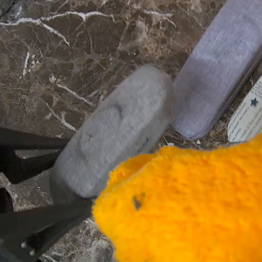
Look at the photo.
How far is the lavender case located at (228, 66) to the cloth located at (258, 227)?
About 8.5 inches
Tell me how far into the scene the cloth located at (258, 227) sits, measured from the camera.
About 2.2 inches
Depth to the grey case located at (115, 133), please.
About 8.6 inches
Say the depth of the lavender case located at (228, 66).
About 9.5 inches
